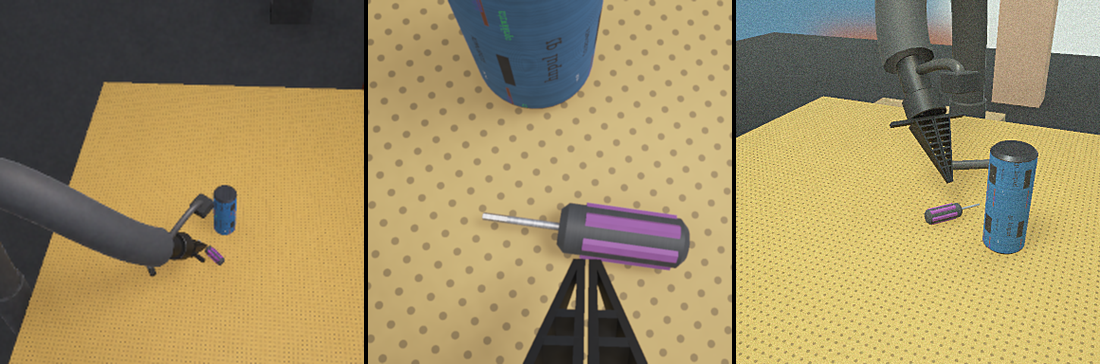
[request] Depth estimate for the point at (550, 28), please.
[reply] Close to 11.7 cm.
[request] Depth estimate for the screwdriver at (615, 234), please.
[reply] Close to 15.2 cm.
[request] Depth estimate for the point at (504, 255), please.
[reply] Close to 17.3 cm.
